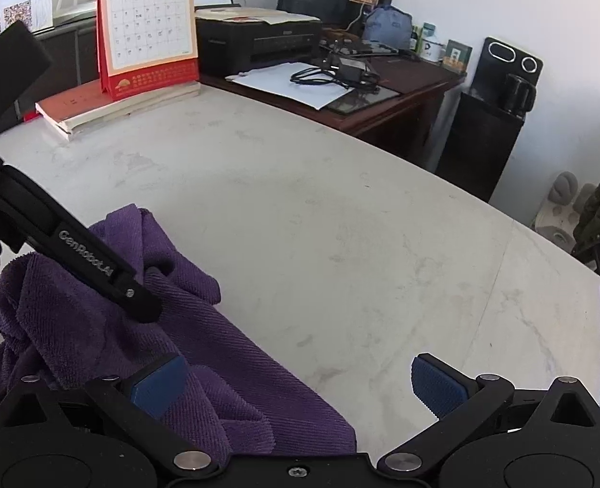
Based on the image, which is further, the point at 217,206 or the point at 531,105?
the point at 531,105

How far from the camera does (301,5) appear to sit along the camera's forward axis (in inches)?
47.72

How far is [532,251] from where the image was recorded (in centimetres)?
38.0

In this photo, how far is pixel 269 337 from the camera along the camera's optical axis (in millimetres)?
250

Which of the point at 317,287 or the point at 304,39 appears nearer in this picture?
the point at 317,287

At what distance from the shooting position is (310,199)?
1.273 feet

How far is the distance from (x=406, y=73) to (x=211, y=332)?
46.01 inches

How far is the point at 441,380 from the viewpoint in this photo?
0.099 metres

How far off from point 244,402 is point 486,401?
148 millimetres

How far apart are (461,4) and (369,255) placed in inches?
69.89

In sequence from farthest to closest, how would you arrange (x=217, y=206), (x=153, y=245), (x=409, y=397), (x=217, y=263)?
(x=217, y=206) → (x=217, y=263) → (x=153, y=245) → (x=409, y=397)

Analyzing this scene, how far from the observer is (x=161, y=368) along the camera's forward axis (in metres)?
0.103

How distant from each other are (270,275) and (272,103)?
481 millimetres

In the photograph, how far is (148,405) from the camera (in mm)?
91

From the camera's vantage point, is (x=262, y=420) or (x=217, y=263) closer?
(x=262, y=420)

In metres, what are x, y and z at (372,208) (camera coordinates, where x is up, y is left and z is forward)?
(0.040, -0.080, 0.392)

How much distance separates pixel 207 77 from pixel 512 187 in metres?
1.615

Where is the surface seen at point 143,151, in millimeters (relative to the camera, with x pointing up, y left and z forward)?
(127, 208, 437)

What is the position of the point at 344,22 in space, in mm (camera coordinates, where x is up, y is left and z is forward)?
(1106, -218, 1525)

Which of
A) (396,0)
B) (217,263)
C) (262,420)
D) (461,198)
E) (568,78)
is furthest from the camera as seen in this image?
(396,0)

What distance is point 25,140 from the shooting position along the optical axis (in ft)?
1.518

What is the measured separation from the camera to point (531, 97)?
124.9 centimetres

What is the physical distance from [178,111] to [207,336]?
1.482ft
